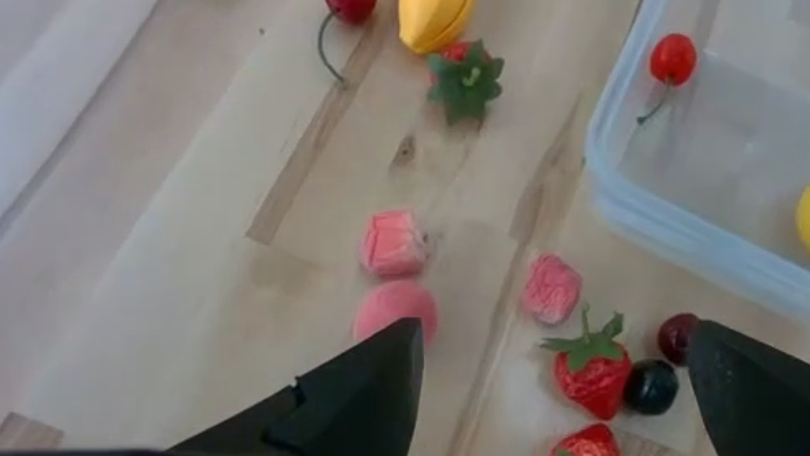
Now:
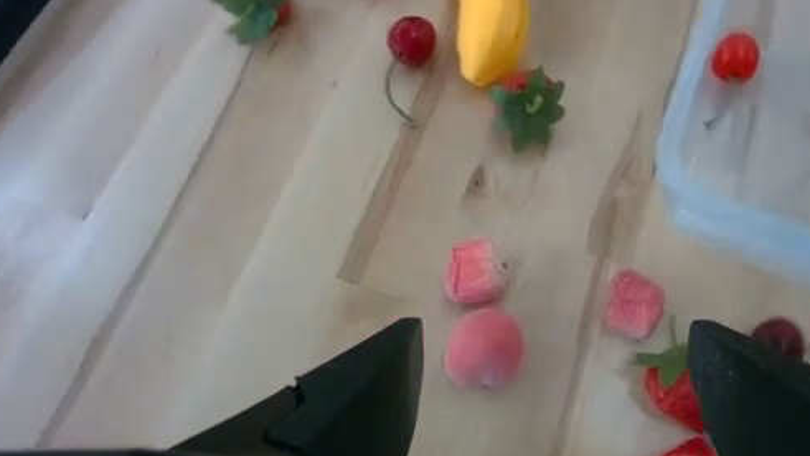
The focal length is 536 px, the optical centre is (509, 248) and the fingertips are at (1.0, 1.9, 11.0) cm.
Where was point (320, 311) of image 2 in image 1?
[224, 270]
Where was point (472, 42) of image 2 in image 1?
[415, 6]
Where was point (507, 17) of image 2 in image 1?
out of view
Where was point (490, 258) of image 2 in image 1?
[411, 230]
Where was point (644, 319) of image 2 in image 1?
[559, 305]
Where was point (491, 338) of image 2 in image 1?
[404, 311]
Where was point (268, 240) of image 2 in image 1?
[172, 188]
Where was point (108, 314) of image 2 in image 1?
out of view
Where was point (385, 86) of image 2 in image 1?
[317, 40]
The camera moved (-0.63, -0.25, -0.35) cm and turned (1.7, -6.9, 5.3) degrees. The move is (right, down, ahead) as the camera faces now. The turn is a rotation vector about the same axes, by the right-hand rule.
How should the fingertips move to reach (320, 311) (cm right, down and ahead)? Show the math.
In image 1: (224, 270)
Lens distortion: small, but the parallax is too slight for a reliable depth
Depth ≈ 24.8 cm
Right of the camera = (x - centre x) · depth / focal length = (320 - 509) · 24.8 / 536 = -8.7 cm
Down from the camera = (y - centre y) · depth / focal length = (311 - 248) · 24.8 / 536 = 2.9 cm
Offset = (right, down, depth) - fingertips = (-8.7, 2.9, 24.8) - (1.0, 1.9, 11.0) = (-9.7, 1.0, 13.8) cm
Between the fingers? no
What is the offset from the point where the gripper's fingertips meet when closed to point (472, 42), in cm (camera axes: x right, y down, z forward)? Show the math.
In image 1: (415, 6)
Lens distortion: small, but the parallax is too slight for a reliable depth
Depth ≈ 26.9 cm
Right of the camera = (x - centre x) · depth / focal length = (472 - 509) · 26.9 / 536 = -1.9 cm
Down from the camera = (y - centre y) · depth / focal length = (42 - 248) · 26.9 / 536 = -10.3 cm
Offset = (right, down, depth) - fingertips = (-1.9, -10.3, 26.9) - (1.0, 1.9, 11.0) = (-2.9, -12.2, 15.9) cm
Between the fingers? no
